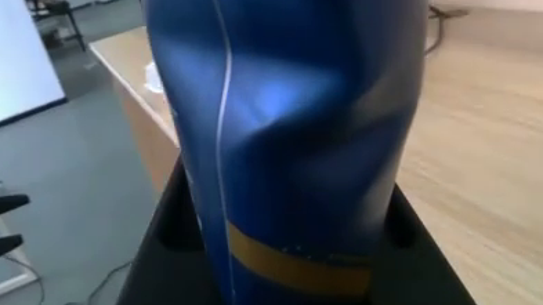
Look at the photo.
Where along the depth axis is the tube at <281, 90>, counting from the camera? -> roughly 4.8 cm
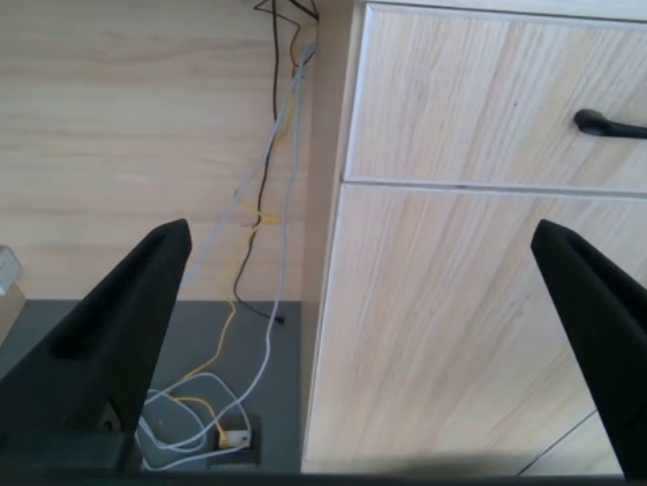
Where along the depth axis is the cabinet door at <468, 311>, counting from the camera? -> roughly 51.6 cm
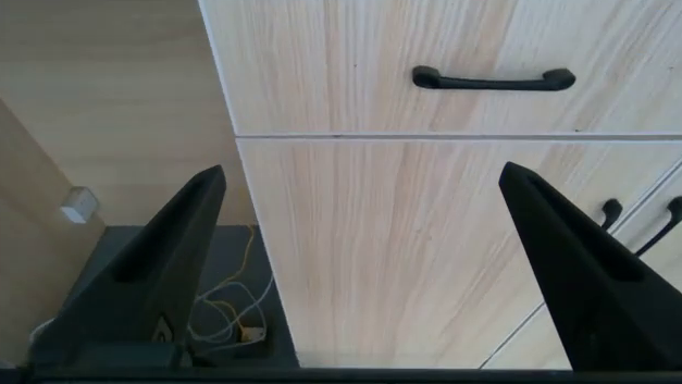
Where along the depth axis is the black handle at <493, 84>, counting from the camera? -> roughly 30.4 cm
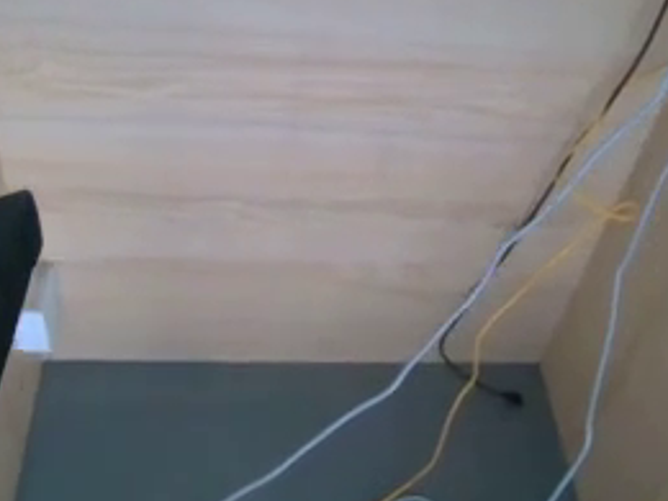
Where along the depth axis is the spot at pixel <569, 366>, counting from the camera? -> roughly 119.2 cm
